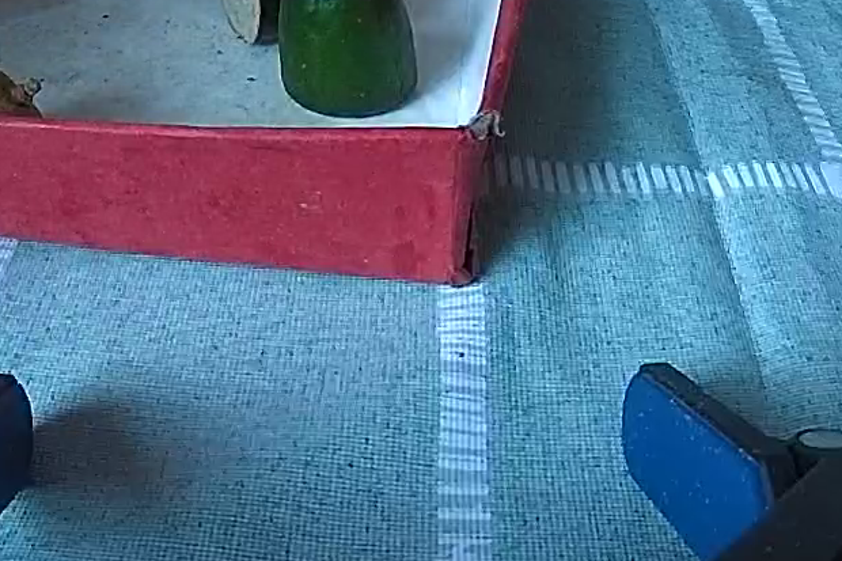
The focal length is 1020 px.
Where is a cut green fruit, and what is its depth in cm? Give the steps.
Location: (342, 16)
Edge pixels: (277, 34), (409, 18)
Size in the image = √((409 - 277)² + (34 - 18)²) = 133 px
True size ≈ 2.8 cm
Depth = focal length × true size / size in the image = 1020 × 2.8 / 133 = 21.5 cm
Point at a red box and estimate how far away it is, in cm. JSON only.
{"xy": [374, 200], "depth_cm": 16.9}
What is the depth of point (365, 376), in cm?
16.4
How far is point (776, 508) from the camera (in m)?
0.08
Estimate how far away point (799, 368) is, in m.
0.16
